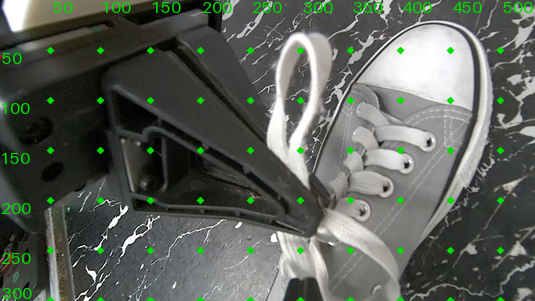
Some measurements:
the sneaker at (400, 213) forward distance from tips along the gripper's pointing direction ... 1.7 inches.
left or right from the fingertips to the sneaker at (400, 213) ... Right.
